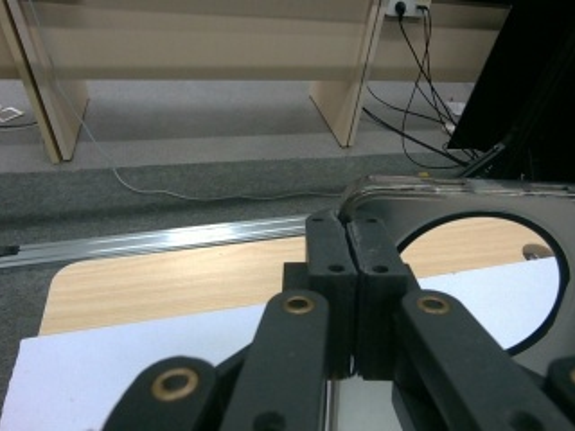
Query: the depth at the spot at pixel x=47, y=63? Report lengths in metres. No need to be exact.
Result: 1.4
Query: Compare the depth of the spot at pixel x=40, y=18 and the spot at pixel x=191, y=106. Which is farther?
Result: spot at pixel x=191, y=106
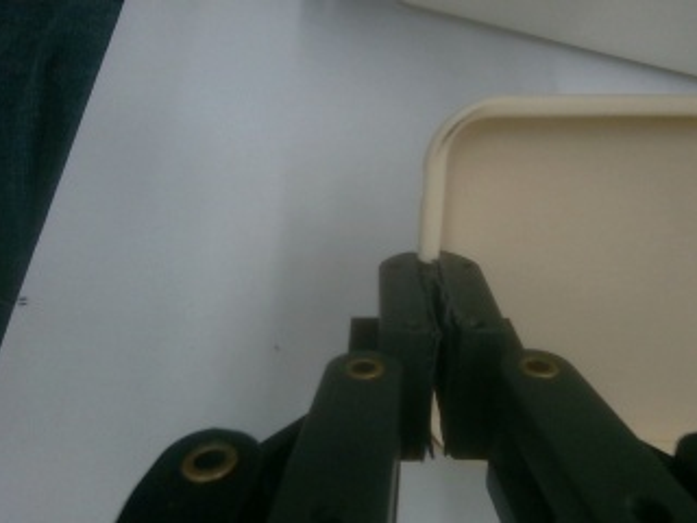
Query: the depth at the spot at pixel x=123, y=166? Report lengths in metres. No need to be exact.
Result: 0.2
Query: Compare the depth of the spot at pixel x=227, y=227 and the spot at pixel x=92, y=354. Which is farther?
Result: spot at pixel x=227, y=227
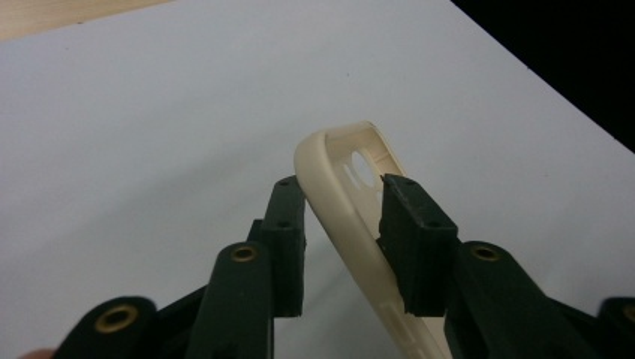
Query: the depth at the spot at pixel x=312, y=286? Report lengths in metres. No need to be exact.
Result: 0.2
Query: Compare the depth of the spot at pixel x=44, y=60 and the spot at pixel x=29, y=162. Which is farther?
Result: spot at pixel x=44, y=60
